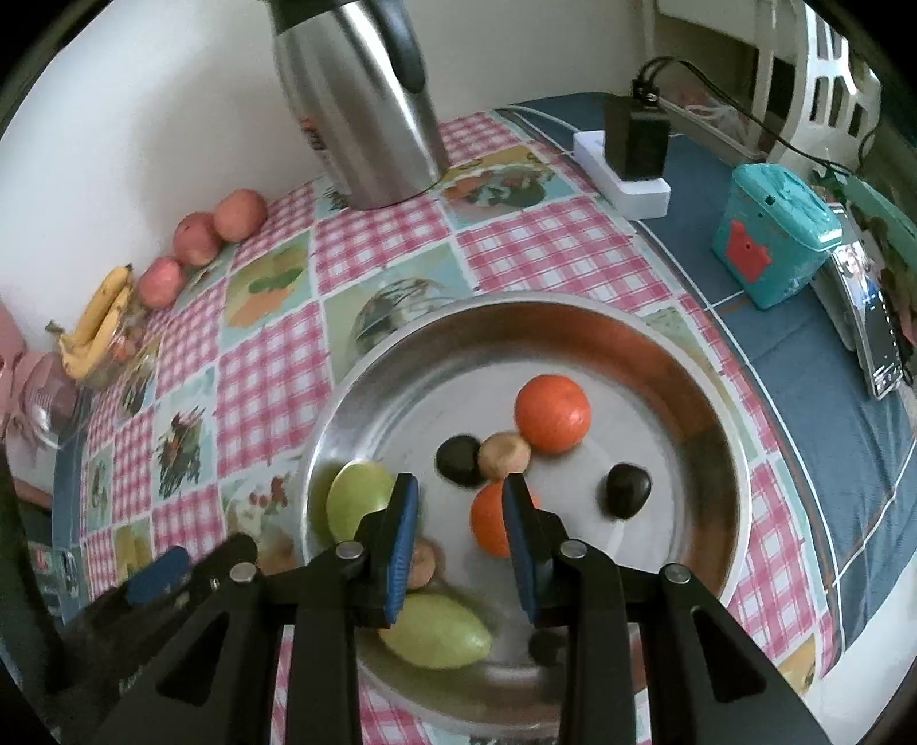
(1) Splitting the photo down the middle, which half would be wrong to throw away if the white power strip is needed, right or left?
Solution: Right
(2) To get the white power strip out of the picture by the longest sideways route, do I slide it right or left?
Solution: Left
